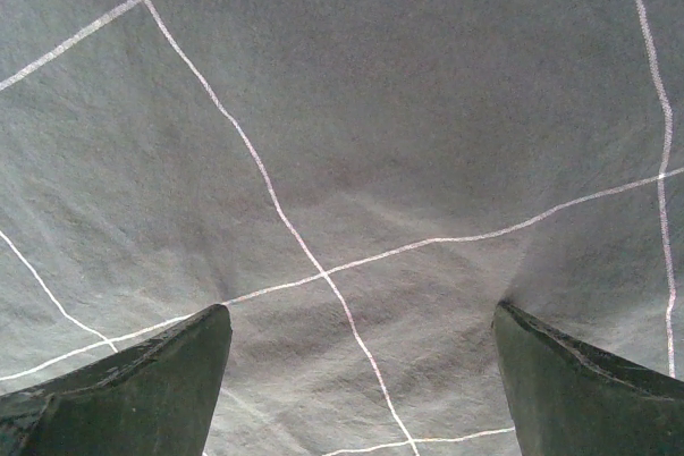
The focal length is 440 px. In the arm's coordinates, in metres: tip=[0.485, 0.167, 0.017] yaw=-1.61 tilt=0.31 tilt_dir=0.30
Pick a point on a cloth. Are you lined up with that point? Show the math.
Cloth: pixel (374, 159)
Where the gripper would land: (361, 310)
Error right in the picture ≈ 0.004 m
Error up in the picture ≈ 0.053 m
Picture right, in the arm's axes = (cos(yaw), sin(yaw)) = (cos(-1.61), sin(-1.61)) = (-0.039, -0.999)
Picture up, in the arm's axes = (-sin(yaw), cos(yaw)) = (0.999, -0.039)
Move = error right × picture right + error up × picture up = 0.004 × (-0.039, -0.999) + 0.053 × (0.999, -0.039) = (0.053, -0.006) m
Goal = tip + move = (0.485, 0.167) + (0.053, -0.006) = (0.538, 0.161) m
Length of the move = √(0.053² + (-0.006)²) = 0.053 m
Lined up (within 0.02 m)? 0.053 ≥ 0.02, so no
